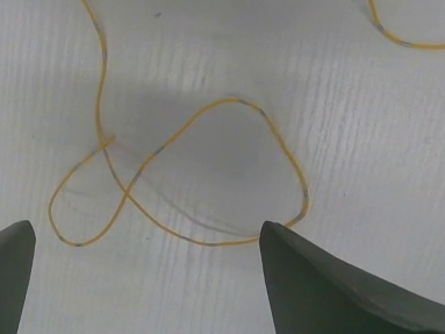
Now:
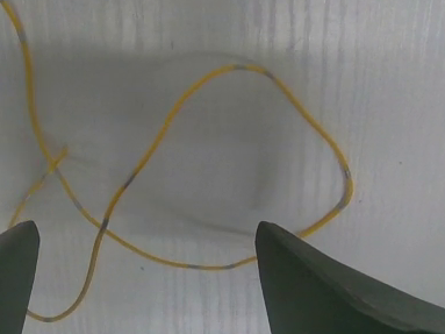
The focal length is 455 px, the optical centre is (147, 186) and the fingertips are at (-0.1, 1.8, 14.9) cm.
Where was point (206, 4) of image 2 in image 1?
[230, 58]
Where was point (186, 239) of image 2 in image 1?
[185, 218]
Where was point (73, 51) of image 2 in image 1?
[136, 72]
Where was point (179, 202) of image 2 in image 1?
[185, 187]
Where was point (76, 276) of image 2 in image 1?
[102, 220]
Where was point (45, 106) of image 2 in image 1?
[107, 105]
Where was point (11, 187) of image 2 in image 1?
[68, 157]
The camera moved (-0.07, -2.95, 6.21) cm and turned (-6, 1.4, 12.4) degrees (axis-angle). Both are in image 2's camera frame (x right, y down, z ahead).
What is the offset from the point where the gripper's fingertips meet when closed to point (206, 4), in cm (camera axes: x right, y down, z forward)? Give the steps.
Match in image 1: (230, 58)
Lens distortion: small
With the camera's turn undone = (230, 58) rotated by (6, -1.4, -12.4) degrees = (186, -9)
Shift in x = 186 − 206 = -20 px
Pixels from centre = 186 − 147 = 39 px
Depth = (focal length × move right − pixels from centre × move ahead) / shift = (455 × (-0.07) − 39 × 6.21) / (-20) = (-31.85 − 242.19) / (-20) = -274.04 / (-20) = 13.7 cm
Right of the camera = (x − centre x) × depth / focal length = (206 − 147) × 13.7 / 455 = 1.8 cm
Down from the camera = (y − centre y) × depth / focal length = (4 − 186) × 13.7 / 455 = -5.5 cm
From the fingertips = (right, down, depth) − fingertips = (1.8, -5.5, 13.7) − (-0.1, 1.8, 14.9) = (1.9, -7.3, -1.2) cm
Is that point where the fingertips would close? no
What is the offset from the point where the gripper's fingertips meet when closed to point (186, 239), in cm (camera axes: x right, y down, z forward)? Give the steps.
Match in image 1: (185, 218)
Lens distortion: small
With the camera's turn undone = (185, 218) rotated by (6, -1.4, -12.4) degrees = (175, 163)
Shift in y = 163 − 239 = -76 px
Pixels from centre = 163 − 186 = -23 px
Depth = (focal length × move down − pixels from centre × move ahead) / shift = (455 × (-2.95) − (-23) × 6.21) / (-76) = (-1342.25 − (-142.83)) / (-76) = -1199.42 / (-76) = 15.8 cm
Right of the camera = (x − centre x) × depth / focal length = (186 − 147) × 15.8 / 455 = 1.4 cm
Down from the camera = (y − centre y) × depth / focal length = (239 − 186) × 15.8 / 455 = 1.8 cm
From the fingertips = (right, down, depth) − fingertips = (1.4, 1.8, 15.8) − (-0.1, 1.8, 14.9) = (1.5, 0.0, 0.9) cm
Is that point where the fingertips would close? yes
